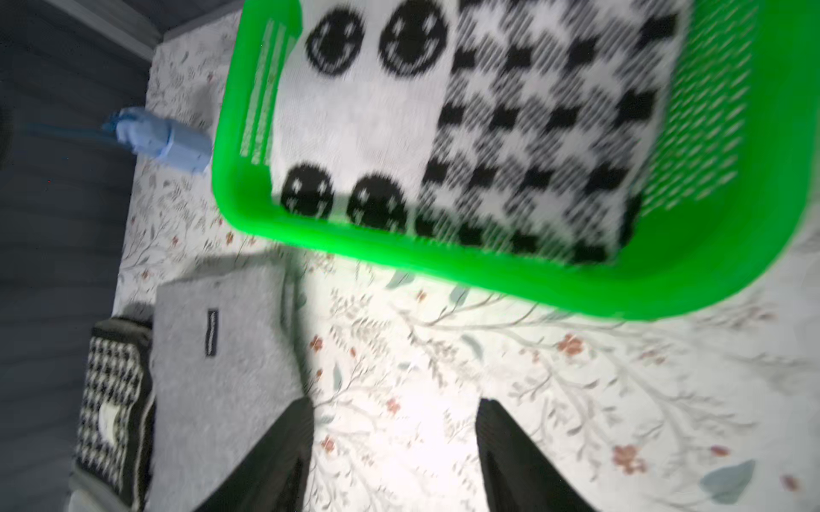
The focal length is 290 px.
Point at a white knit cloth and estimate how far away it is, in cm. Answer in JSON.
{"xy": [468, 121], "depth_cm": 22.7}
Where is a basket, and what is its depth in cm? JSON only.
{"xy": [727, 187], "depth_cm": 13.2}
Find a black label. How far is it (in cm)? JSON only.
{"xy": [212, 312], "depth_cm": 34.7}
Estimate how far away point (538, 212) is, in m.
0.199
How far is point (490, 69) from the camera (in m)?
0.222
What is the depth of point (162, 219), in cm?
47.5
